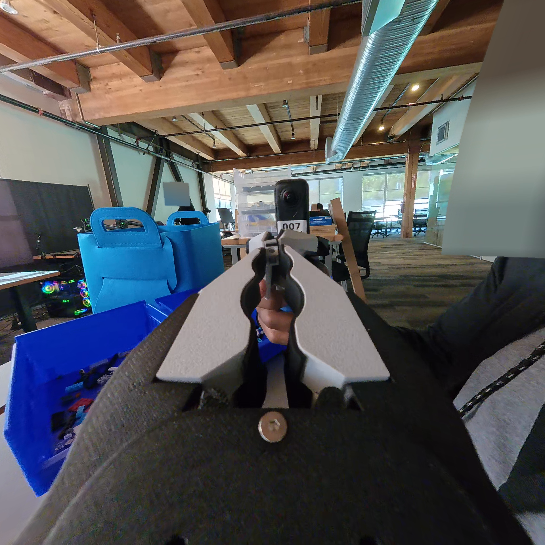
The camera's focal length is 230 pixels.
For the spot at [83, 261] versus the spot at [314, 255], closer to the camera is the spot at [314, 255].
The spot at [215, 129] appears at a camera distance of 4.87 metres.
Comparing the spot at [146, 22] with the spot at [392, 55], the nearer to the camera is the spot at [392, 55].
